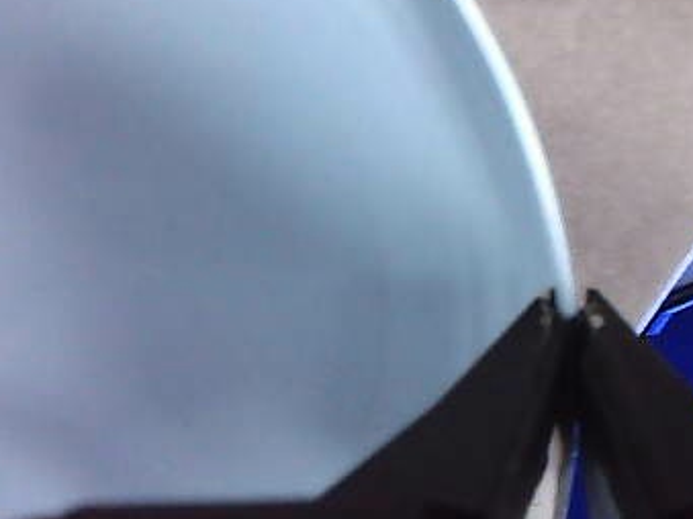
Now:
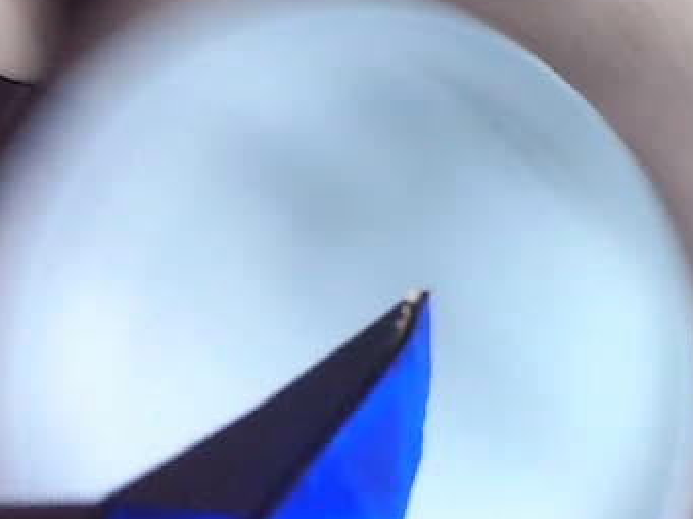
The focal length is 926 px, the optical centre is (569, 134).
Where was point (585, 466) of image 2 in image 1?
hidden
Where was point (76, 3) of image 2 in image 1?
out of view
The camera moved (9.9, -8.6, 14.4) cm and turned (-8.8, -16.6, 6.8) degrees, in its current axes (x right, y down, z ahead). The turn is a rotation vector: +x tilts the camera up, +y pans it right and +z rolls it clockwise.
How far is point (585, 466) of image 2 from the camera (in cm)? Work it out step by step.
Match in image 1: hidden, so can't triangulate
Depth ~ 24.2 cm
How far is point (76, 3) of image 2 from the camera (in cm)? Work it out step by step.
Match in image 1: out of view, so can't triangulate
Depth ~ 29.1 cm
